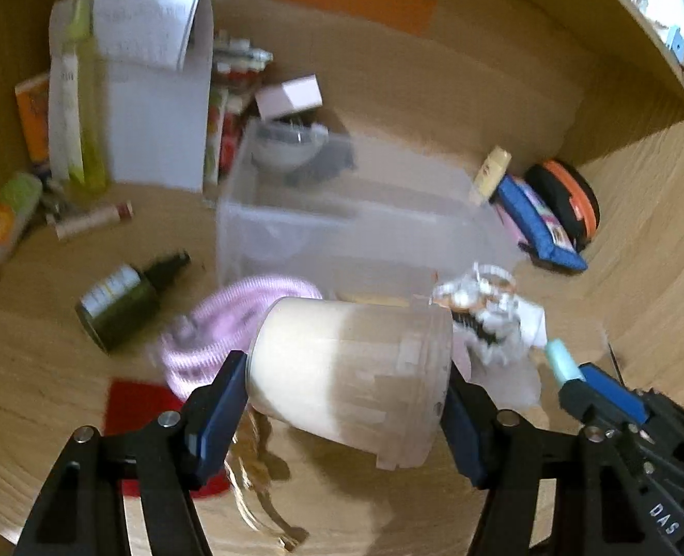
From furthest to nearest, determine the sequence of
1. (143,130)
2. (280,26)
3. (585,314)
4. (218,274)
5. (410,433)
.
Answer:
(585,314)
(280,26)
(143,130)
(218,274)
(410,433)

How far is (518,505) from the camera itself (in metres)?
0.045

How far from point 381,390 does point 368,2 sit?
1.358 ft

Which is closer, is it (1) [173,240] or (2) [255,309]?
(2) [255,309]

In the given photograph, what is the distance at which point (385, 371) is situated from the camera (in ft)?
0.301

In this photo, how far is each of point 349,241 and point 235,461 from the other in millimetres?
158

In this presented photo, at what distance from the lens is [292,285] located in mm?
216

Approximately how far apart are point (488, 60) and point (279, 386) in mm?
474

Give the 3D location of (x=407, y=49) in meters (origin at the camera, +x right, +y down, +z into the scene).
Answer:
(0.086, -0.295, 0.328)

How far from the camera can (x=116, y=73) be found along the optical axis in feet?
0.659

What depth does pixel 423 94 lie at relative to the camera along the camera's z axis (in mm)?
377

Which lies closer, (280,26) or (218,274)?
(218,274)

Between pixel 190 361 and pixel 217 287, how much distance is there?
86mm

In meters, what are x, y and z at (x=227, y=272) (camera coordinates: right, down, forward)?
(-0.085, -0.004, 0.226)

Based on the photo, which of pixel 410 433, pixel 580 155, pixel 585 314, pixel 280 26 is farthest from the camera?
pixel 580 155

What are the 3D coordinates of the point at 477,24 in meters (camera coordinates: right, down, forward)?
(0.183, -0.339, 0.296)

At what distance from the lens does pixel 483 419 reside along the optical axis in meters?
0.076

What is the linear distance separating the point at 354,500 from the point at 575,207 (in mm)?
444

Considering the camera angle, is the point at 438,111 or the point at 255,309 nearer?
the point at 255,309

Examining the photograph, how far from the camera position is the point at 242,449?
15.4 centimetres

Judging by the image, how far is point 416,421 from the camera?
0.088 metres

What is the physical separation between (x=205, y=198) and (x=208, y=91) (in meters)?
0.112

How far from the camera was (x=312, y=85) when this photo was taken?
301 mm
